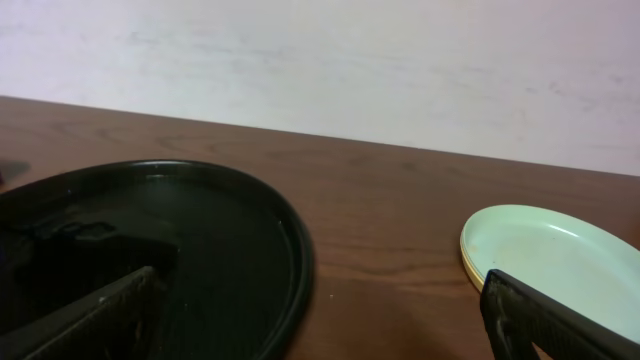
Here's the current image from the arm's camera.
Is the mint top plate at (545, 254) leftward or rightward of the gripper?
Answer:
right
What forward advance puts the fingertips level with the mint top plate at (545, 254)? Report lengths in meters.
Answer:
0.225 m
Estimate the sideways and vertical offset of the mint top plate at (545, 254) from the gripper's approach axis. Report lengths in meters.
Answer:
0.257 m right / 0.158 m down
